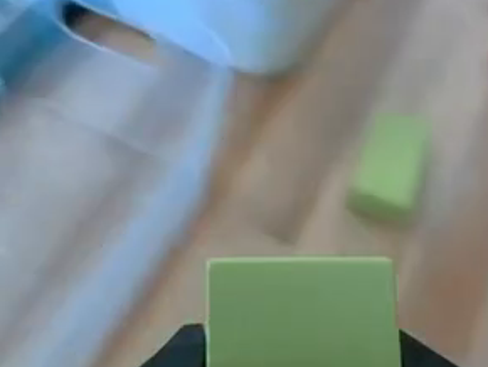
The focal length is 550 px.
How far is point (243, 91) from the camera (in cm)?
30.9
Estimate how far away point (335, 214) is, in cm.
26.9
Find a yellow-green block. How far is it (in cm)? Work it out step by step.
Location: (302, 324)
Edge pixels: (207, 351), (399, 351)
Apparent size = 399 - 207 = 192 px
Physical size ≈ 3.0 cm
Distance from the camera = focal length × physical size / apparent size = 550 × 3.0 / 192 = 8.6 cm
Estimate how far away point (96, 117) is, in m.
0.293
